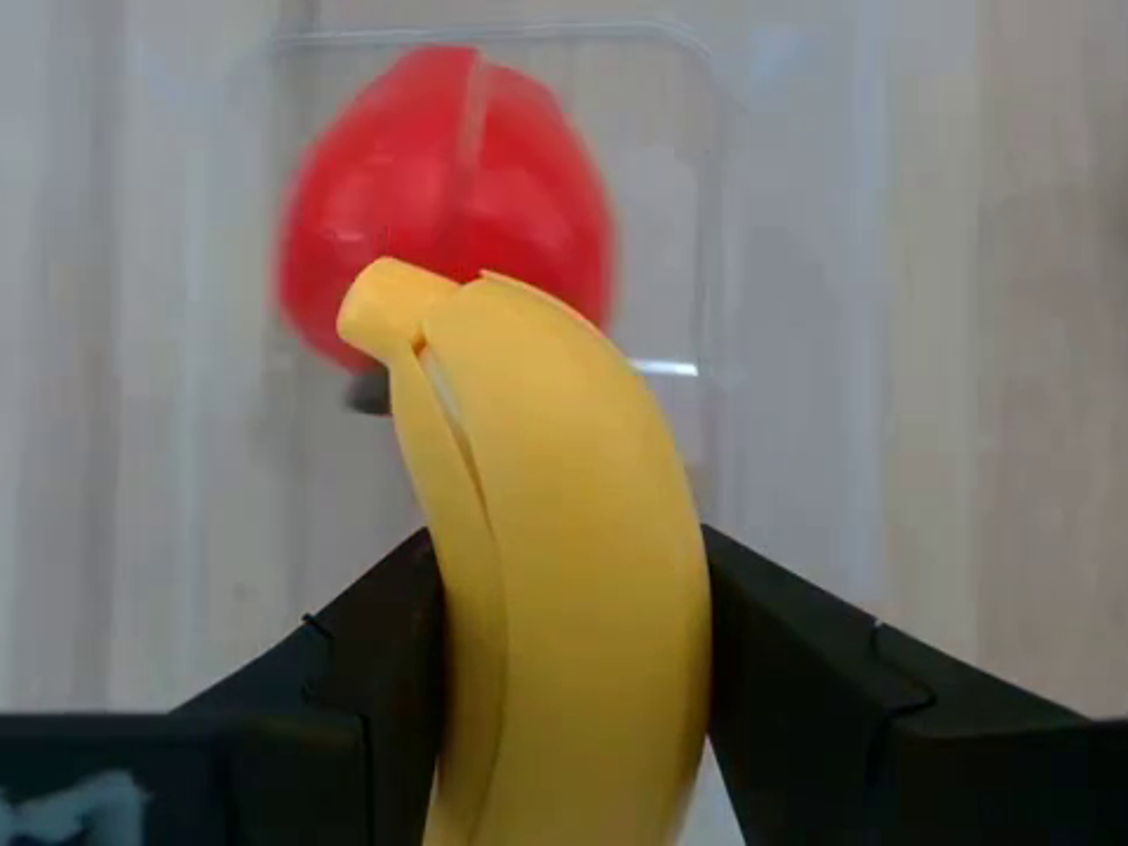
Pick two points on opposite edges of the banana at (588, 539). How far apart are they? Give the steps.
Physical size ~ 2.8 cm
Edge pixels: (441, 565), (696, 521)
Apparent size = sqrt((696 - 441)**2 + (565 - 521)**2) = 259 px
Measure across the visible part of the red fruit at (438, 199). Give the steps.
Physical size ~ 5.1 cm
Edge pixels: (283, 226), (595, 172)
Apparent size = sqrt((595 - 283)**2 + (226 - 172)**2) = 317 px
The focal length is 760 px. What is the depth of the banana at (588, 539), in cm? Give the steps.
Depth = focal length * physical size / apparent size = 760 * 2.8 / 259 = 8.2 cm
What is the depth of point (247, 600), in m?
0.169
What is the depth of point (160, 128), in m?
0.175
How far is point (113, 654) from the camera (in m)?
0.172
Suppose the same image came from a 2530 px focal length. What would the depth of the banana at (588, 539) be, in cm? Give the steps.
Depth = focal length * physical size / apparent size = 2530 * 2.8 / 259 = 27.4 cm
